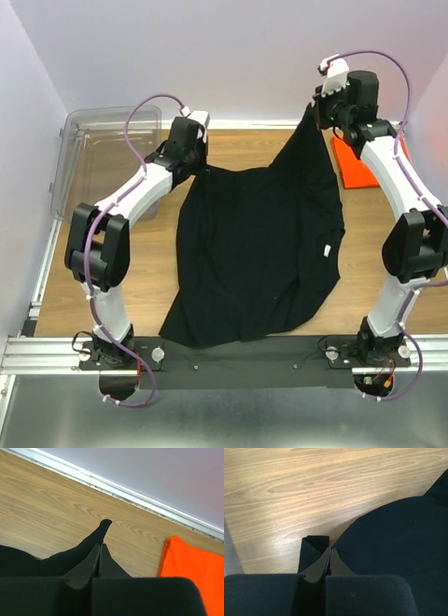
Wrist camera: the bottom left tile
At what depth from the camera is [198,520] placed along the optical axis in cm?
46.8

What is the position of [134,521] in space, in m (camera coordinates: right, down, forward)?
(0.056, -0.025, 0.442)

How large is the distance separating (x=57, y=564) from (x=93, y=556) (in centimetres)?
29.5

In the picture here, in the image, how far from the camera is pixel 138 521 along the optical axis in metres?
0.444

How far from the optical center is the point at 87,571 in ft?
0.293

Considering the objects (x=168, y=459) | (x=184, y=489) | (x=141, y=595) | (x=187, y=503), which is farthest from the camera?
(x=187, y=503)

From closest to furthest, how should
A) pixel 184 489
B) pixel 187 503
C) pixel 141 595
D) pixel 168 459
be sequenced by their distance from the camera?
1. pixel 141 595
2. pixel 168 459
3. pixel 184 489
4. pixel 187 503

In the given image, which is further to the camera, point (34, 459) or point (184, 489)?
point (34, 459)

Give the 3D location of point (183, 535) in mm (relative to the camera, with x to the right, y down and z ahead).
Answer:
(183, 8, 449)

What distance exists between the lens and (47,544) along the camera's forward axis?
15.81 inches

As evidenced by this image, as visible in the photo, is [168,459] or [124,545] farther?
[124,545]

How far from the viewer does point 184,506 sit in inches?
17.70

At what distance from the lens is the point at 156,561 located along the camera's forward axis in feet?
1.381

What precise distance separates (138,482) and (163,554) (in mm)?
187

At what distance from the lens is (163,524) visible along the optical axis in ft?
1.474

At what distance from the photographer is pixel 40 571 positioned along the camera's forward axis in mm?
373

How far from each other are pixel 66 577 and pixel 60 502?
38.1cm

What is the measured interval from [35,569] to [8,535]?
10.7 centimetres

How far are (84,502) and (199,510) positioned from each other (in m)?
0.292

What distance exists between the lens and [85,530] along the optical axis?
421 mm

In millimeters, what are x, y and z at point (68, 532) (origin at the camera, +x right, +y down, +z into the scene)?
(-103, 1, 415)

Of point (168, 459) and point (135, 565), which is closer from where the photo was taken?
point (168, 459)

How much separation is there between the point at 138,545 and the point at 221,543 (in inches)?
8.82
